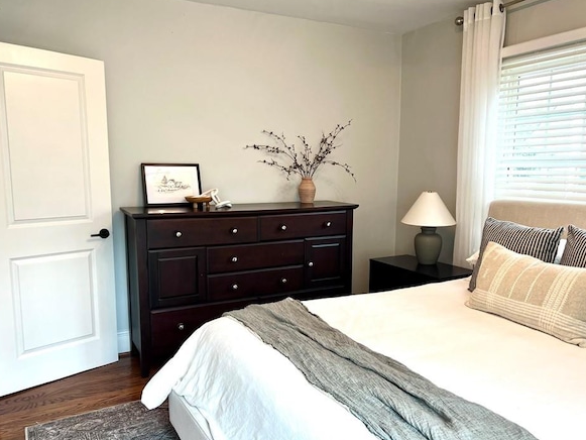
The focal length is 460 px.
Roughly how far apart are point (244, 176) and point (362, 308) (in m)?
1.72

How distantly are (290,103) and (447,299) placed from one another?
2066mm

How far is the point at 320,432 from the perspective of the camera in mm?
1209

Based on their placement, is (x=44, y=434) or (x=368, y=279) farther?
(x=368, y=279)

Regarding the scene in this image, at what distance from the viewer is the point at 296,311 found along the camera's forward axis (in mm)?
2109

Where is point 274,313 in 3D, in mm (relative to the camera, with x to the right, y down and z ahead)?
(-82, 422, 2063)

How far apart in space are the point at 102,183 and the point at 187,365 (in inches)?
62.5

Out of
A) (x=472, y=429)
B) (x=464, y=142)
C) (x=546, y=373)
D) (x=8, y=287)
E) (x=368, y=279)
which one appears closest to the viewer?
(x=472, y=429)

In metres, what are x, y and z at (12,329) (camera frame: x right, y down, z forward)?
(-1.65, 0.64, 2.68)

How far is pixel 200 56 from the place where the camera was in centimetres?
336

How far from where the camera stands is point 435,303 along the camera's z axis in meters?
2.35

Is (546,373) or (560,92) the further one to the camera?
(560,92)

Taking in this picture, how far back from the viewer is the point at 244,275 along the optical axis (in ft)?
10.2

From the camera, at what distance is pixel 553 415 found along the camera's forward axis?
1299mm

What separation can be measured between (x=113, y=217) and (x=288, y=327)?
1813 millimetres

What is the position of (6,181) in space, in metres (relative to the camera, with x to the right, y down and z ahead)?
(-1.64, -0.22, 2.63)

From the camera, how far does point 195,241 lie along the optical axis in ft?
9.59

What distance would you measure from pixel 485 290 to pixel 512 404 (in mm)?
939

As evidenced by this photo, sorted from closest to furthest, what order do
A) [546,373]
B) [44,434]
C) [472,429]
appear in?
[472,429], [546,373], [44,434]

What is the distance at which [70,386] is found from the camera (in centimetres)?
279

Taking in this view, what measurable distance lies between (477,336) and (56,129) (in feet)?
8.45

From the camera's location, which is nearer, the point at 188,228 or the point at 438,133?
the point at 188,228

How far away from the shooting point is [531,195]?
10.0ft
